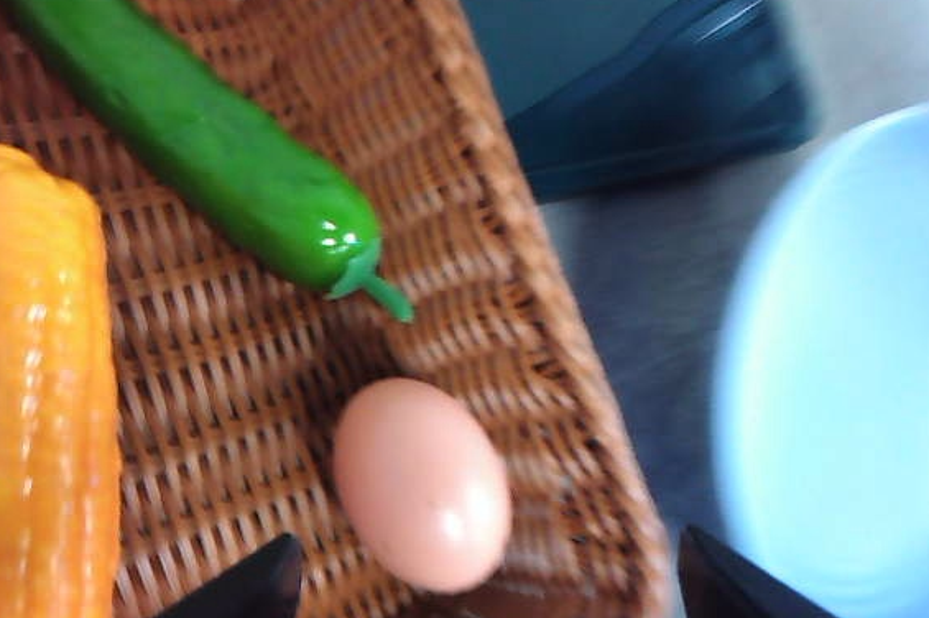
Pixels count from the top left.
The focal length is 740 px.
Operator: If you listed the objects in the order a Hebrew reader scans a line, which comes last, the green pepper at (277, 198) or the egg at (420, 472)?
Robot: the green pepper
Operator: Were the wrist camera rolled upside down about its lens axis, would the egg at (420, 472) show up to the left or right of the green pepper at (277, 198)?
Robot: left
